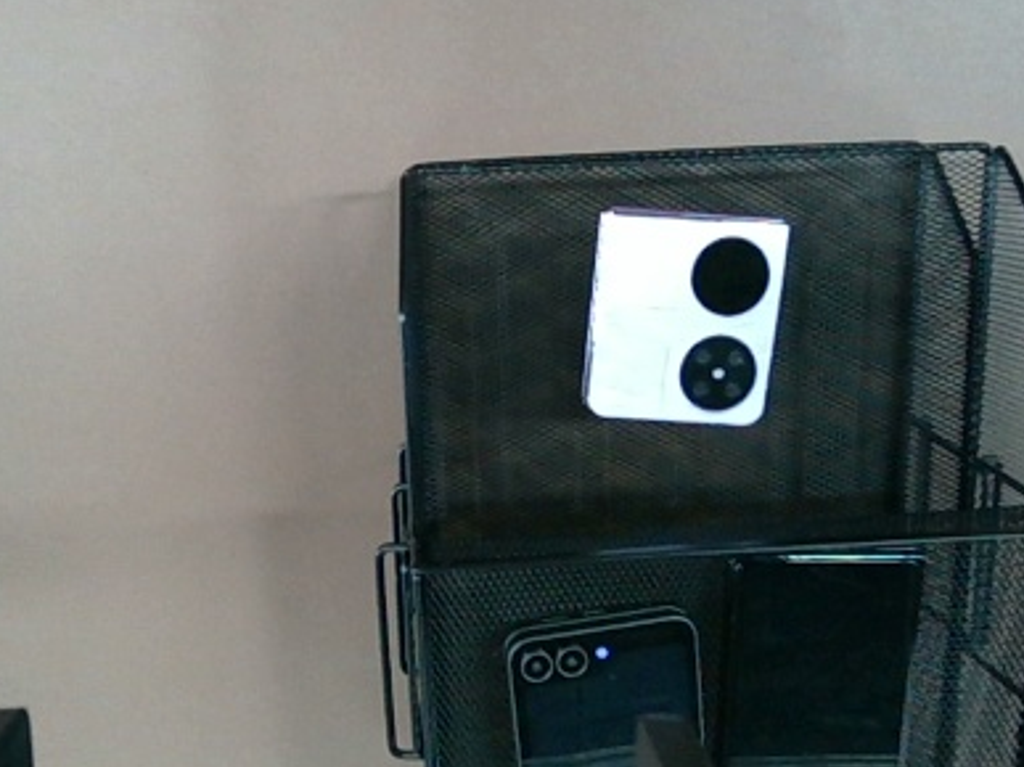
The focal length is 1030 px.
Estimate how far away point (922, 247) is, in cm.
47.9
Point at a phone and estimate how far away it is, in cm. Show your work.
Pixel: (596, 675)
Opposite edges: (513, 729), (703, 709)
Apparent size = sqrt((703 - 513)**2 + (729 - 709)**2) = 191 px
Physical size ~ 7.2 cm
Distance from the camera = focal length * physical size / apparent size = 1030 * 7.2 / 191 = 38.8 cm
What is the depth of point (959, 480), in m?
0.453
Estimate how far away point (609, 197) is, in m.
0.481
